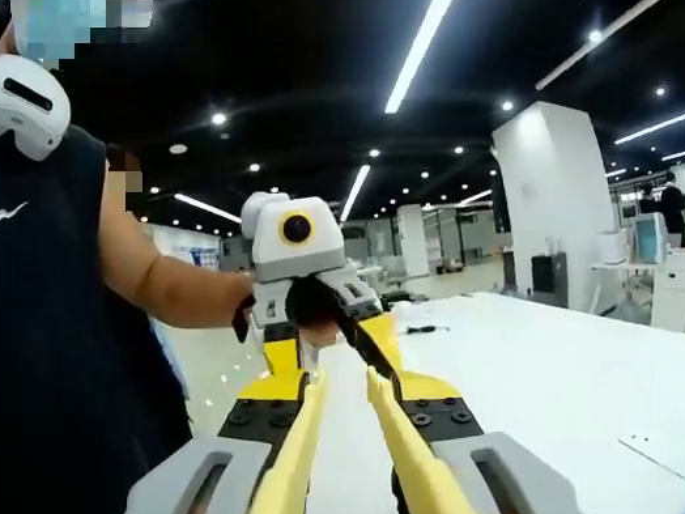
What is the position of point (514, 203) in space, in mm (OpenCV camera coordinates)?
(2140, -664, 2929)

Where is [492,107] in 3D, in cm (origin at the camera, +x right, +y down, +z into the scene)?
(183.6, -184.1, 268.9)

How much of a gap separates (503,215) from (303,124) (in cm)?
287.1

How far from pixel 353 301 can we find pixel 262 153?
379.6 centimetres

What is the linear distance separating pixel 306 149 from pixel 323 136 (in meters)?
0.31

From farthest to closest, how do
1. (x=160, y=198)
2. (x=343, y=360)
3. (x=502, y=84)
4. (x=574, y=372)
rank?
(x=160, y=198)
(x=502, y=84)
(x=343, y=360)
(x=574, y=372)

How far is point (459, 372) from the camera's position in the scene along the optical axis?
76.2 centimetres

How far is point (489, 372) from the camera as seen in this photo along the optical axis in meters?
0.71

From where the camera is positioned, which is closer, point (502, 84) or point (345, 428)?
point (345, 428)

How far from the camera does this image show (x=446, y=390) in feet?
0.27

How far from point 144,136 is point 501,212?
4.78 meters

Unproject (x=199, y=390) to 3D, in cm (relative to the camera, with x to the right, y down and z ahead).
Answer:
(-147.8, 137.2, 233.3)

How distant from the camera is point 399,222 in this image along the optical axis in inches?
208.98

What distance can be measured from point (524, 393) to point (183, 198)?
17.051 feet

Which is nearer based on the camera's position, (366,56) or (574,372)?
(574,372)

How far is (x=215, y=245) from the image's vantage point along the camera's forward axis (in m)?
6.30

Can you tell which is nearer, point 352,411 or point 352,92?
point 352,411

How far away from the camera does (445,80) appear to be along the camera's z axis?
7.378 feet

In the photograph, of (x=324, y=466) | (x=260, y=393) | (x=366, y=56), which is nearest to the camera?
(x=260, y=393)

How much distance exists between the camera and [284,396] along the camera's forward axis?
0.08 meters

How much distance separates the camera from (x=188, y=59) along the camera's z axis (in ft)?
5.43

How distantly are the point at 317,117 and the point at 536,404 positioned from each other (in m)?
3.25

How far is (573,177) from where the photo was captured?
2.04 meters
